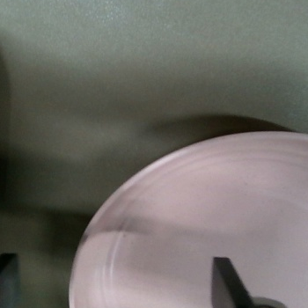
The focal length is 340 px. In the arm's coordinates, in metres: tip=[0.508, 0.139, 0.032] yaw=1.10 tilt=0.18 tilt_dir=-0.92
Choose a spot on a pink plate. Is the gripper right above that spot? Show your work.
Pink plate: pixel (257, 232)
Where the gripper would land: (121, 246)
Offset right in the image: about 0.075 m
Offset up in the image: about 0.007 m
Image right, in the arm's axes = (cos(yaw), sin(yaw)) = (cos(1.10), sin(1.10)) = (0.454, 0.891)
Image up, in the arm's axes = (-sin(yaw), cos(yaw)) = (-0.891, 0.454)
Move = offset right * image right + offset up * image up = 0.075 * (0.454, 0.891) + 0.007 * (-0.891, 0.454) = (0.028, 0.070) m
Target = tip + move = (0.508, 0.139) + (0.028, 0.070) = (0.536, 0.209) m
Length of the move = sqrt(0.028^2 + 0.070^2) = 0.075 m
Lined up (within 0.02 m)? 0.075 >= 0.02, so no
